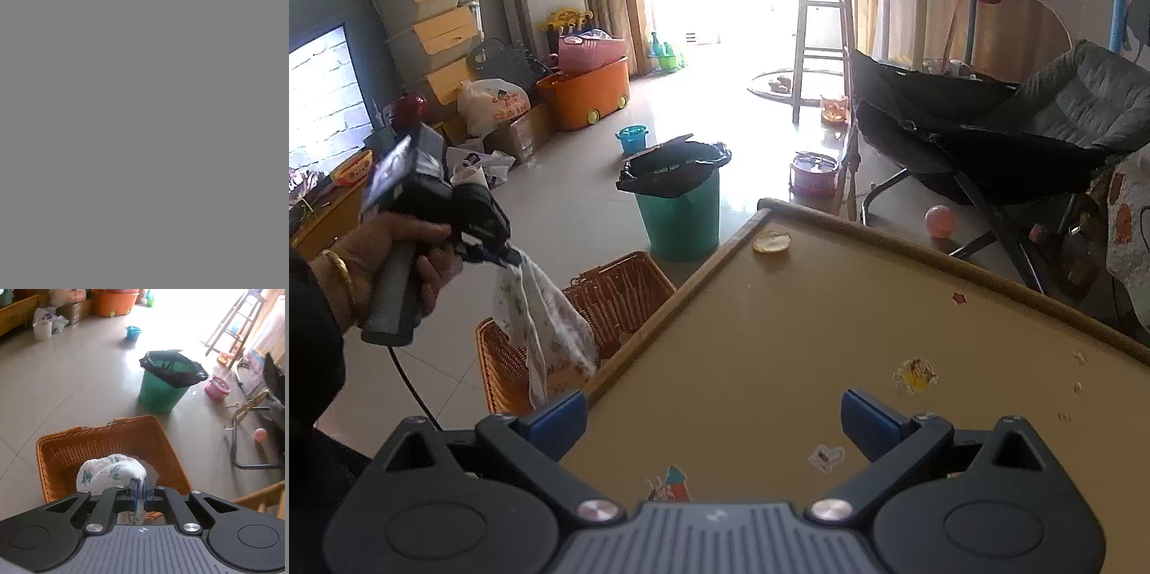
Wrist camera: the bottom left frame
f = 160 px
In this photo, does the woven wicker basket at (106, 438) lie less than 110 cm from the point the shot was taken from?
yes

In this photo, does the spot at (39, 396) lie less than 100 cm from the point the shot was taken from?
yes

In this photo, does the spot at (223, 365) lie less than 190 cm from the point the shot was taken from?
yes

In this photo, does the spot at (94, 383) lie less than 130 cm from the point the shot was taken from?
yes

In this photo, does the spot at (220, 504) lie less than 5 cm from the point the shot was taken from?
no

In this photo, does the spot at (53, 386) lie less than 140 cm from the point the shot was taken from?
yes

